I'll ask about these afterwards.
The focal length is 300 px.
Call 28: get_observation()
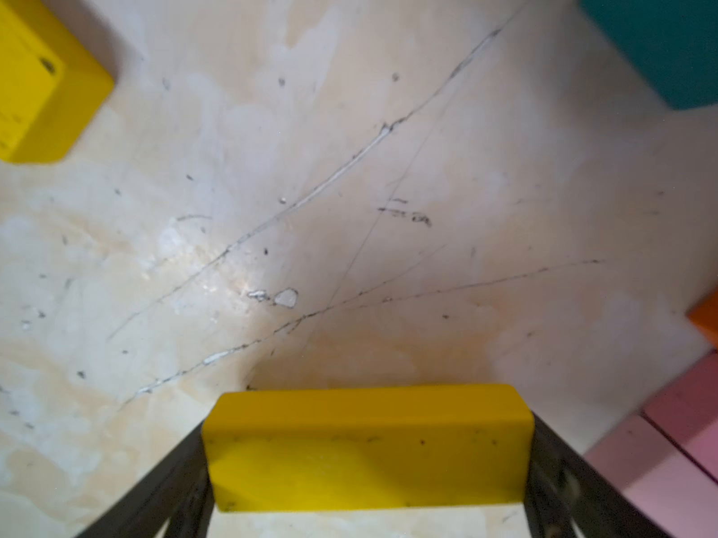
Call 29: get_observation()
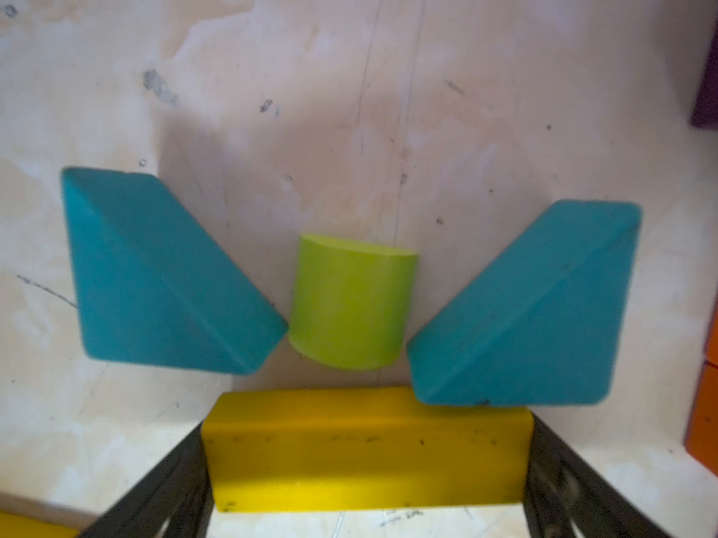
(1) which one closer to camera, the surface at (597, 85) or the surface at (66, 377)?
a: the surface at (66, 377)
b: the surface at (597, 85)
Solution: b
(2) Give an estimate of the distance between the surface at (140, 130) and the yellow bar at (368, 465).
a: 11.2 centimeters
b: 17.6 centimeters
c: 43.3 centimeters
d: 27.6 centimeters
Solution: a
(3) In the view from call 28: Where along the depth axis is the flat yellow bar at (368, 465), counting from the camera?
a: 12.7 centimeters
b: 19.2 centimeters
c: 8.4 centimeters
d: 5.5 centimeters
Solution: c
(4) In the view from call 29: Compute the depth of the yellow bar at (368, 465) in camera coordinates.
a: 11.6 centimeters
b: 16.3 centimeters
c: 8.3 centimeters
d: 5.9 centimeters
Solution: c
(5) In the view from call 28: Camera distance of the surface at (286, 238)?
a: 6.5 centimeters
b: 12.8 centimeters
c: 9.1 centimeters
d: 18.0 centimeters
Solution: c
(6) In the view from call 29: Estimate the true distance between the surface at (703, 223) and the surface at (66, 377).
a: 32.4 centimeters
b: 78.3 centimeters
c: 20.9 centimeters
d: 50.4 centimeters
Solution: c
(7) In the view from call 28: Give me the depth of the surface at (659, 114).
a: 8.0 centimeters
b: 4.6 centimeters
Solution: a
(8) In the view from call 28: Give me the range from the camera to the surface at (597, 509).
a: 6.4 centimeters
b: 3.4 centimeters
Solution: a
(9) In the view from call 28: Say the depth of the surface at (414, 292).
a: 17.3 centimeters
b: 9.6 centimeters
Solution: b
